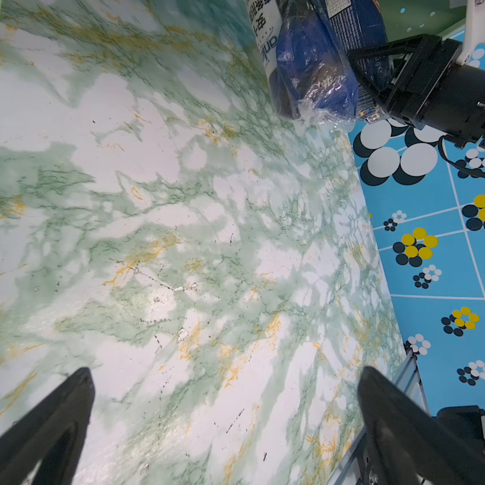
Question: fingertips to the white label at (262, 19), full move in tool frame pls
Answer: right 2.7 centimeters, up 12.1 centimeters, forward 14.7 centimeters

